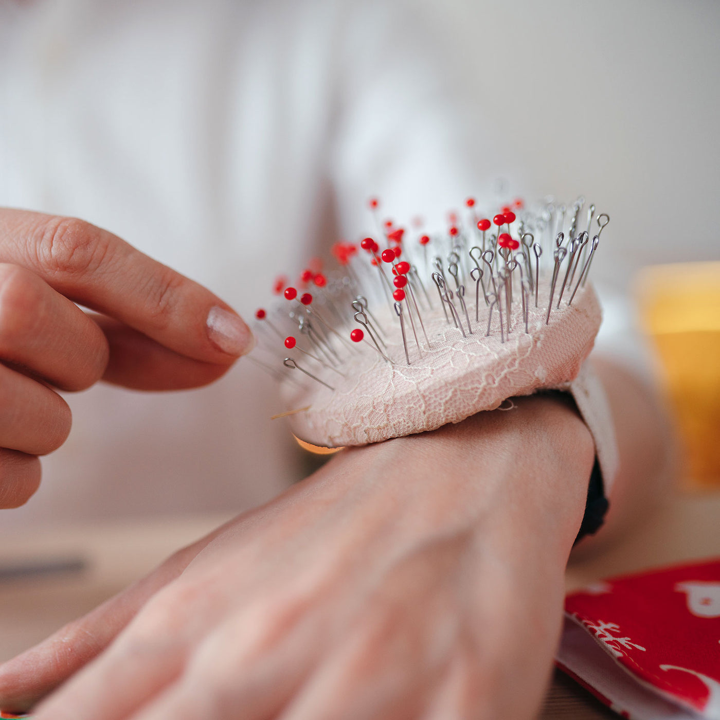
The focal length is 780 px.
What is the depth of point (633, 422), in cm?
24.7
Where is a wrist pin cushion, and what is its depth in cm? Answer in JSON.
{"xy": [440, 327], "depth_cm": 17.6}
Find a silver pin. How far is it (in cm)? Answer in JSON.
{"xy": [555, 273], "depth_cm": 16.3}
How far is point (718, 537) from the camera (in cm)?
25.6
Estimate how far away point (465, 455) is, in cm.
15.9
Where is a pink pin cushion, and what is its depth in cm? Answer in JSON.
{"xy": [446, 372], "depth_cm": 15.5}
